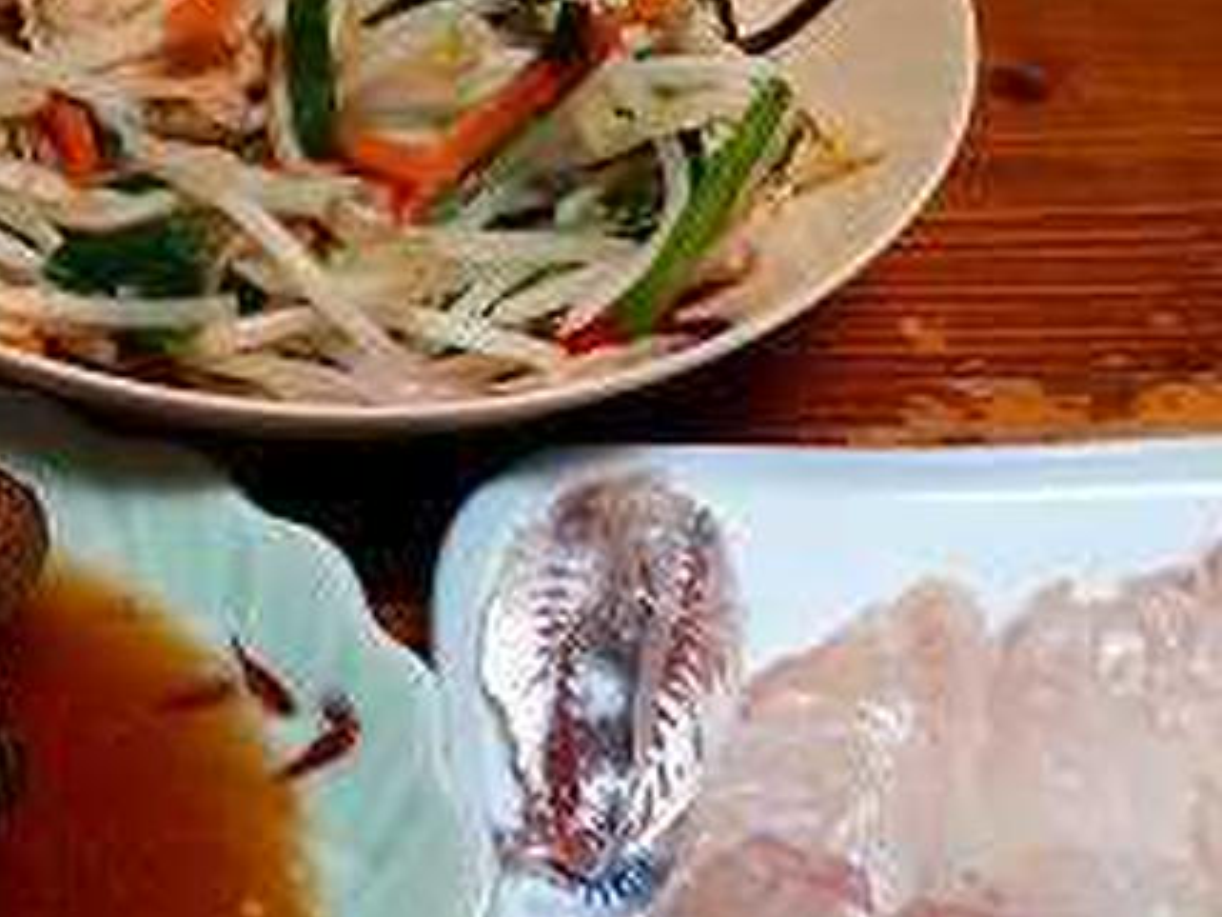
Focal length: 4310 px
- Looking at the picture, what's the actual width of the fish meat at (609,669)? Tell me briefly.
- 35 millimetres, roughly.
